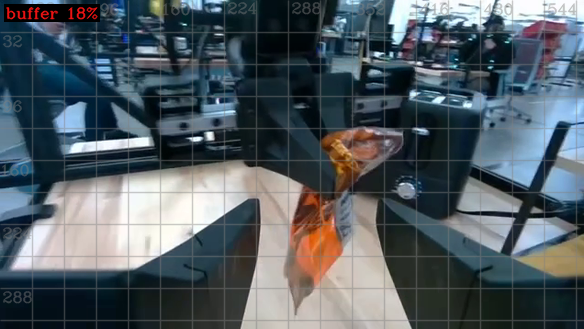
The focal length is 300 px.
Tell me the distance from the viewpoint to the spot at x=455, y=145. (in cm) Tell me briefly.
40.8 centimeters, roughly.
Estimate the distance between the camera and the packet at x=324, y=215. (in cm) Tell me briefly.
That's 15.4 centimeters.
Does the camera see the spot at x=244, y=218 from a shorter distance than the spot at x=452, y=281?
No.
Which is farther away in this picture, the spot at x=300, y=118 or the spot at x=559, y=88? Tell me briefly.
The spot at x=559, y=88 sits farther back.
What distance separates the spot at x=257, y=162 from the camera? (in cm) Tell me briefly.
19.6 centimeters.
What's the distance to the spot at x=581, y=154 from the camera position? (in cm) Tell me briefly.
30.1 centimeters from the camera.
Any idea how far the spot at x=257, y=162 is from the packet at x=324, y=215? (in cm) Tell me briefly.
Around 6.4 centimeters.
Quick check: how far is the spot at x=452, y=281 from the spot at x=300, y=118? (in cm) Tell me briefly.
Best guess: 12.0 centimeters.
